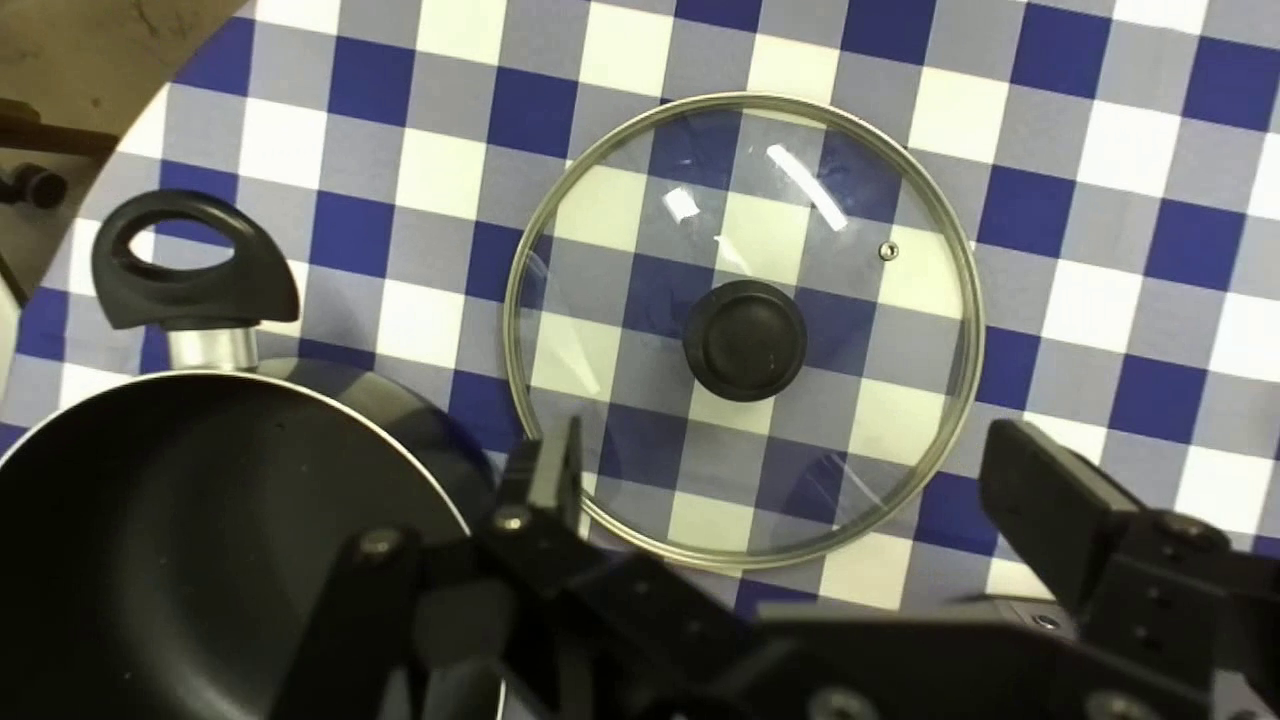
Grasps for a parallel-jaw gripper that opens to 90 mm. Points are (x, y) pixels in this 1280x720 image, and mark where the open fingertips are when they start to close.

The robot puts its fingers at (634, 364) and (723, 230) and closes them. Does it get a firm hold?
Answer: No

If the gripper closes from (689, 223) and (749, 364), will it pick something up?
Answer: No

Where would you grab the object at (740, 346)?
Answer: [[697, 405], [786, 270]]

